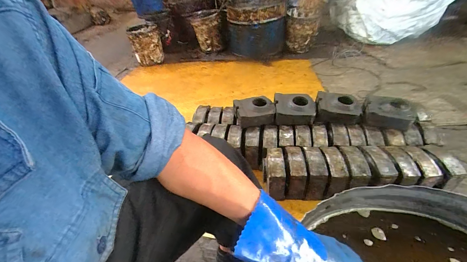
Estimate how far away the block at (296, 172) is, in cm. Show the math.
Opposite edges: (295, 146), (297, 199)
Physical span ~ 22.0 cm
Apparent span = sqrt((297 - 295)**2 + (199 - 146)**2) = 53 px
Focal length ~ 220 px
Depth = focal length * physical span / apparent span = 220 * 22.0 / 53 = 91.3 cm
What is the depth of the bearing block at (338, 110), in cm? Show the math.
Opposite edges: (316, 108), (361, 108)
Physical span ~ 21.5 cm
Apparent span = 361 - 316 = 45 px
Depth = focal length * physical span / apparent span = 220 * 21.5 / 45 = 105.1 cm
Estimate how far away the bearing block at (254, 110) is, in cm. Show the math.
Opposite edges: (234, 108), (275, 108)
Physical span ~ 20.4 cm
Apparent span = 275 - 234 = 41 px
Depth = focal length * physical span / apparent span = 220 * 20.4 / 41 = 109.5 cm
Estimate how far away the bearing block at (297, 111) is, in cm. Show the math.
Opposite edges: (275, 109), (315, 109)
Physical span ~ 19.7 cm
Apparent span = 315 - 275 = 40 px
Depth = focal length * physical span / apparent span = 220 * 19.7 / 40 = 108.3 cm
